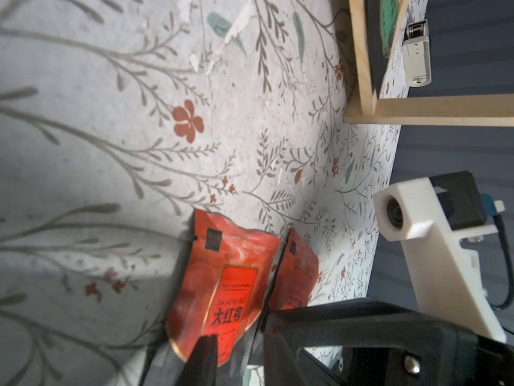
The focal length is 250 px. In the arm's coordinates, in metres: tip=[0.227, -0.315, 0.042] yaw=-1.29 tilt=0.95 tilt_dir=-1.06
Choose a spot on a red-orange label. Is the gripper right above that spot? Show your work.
Red-orange label: at (228, 305)
Spot straight below the gripper: (194, 321)
Gap right in the picture ≈ 0.022 m
Gap up in the picture ≈ -0.005 m (measured parallel to the ground, though from here the point appears above the landing spot)
Picture right, in the arm's axes = (cos(yaw), sin(yaw)) = (cos(-1.29), sin(-1.29)) = (0.277, -0.961)
Picture up, in the arm's axes = (-sin(yaw), cos(yaw)) = (0.961, 0.277)
Move = gap right · picture right + gap up · picture up = 0.022 · (0.277, -0.961) + (-0.005) · (0.961, 0.277) = (0.001, -0.023) m
Target = tip + move = (0.227, -0.315) + (0.001, -0.023) = (0.228, -0.338) m
Distance to move = √(0.001² + (-0.023)²) = 0.023 m
Lined up (within 0.02 m)? 0.023 ≥ 0.02, so no
